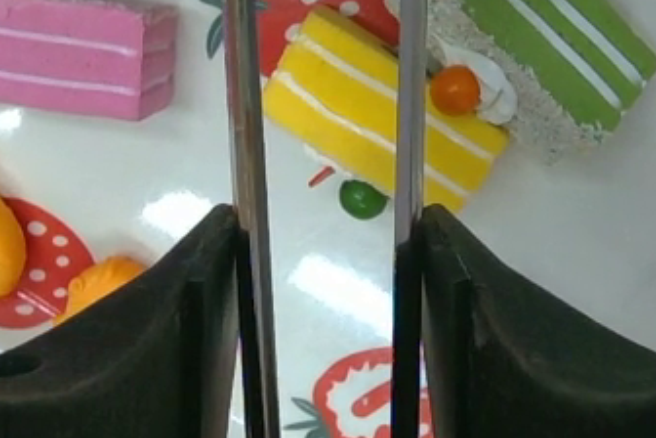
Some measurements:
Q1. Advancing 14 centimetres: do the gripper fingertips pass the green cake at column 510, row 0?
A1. Yes

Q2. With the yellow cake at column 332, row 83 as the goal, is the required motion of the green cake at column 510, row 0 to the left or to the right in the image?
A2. Left

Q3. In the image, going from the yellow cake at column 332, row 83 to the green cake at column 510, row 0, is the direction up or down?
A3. Up

